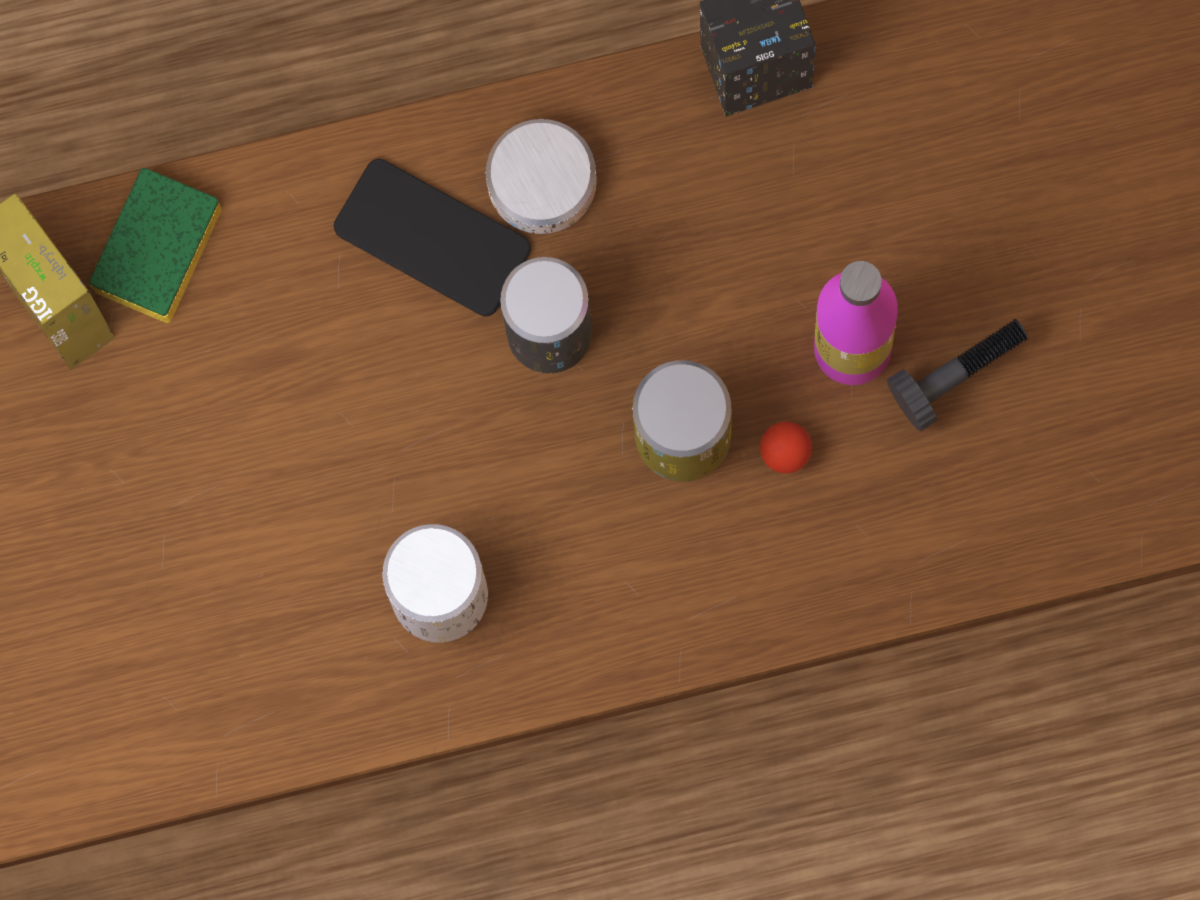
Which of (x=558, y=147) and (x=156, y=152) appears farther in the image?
(x=156, y=152)

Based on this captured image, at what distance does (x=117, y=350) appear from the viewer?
12.828ft

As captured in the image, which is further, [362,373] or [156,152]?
[156,152]

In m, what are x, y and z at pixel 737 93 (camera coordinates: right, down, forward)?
(0.106, -0.274, 3.875)

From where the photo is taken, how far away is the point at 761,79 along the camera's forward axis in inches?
151.92

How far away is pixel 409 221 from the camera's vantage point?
3.915m

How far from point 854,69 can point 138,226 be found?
1.872 ft

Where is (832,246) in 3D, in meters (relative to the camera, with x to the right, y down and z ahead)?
(0.180, -0.158, 3.912)

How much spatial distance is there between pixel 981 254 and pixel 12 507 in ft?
2.539

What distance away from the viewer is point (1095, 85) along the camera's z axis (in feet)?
12.897

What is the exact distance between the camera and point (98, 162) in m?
4.725

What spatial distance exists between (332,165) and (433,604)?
39.1 cm

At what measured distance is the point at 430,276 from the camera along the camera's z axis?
3.907 m

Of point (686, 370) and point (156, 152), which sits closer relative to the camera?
point (686, 370)

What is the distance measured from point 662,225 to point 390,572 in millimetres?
371

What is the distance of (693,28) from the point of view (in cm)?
473.6

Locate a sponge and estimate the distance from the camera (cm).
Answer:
(155,245), 389.1 cm

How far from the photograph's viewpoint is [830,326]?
147.54 inches
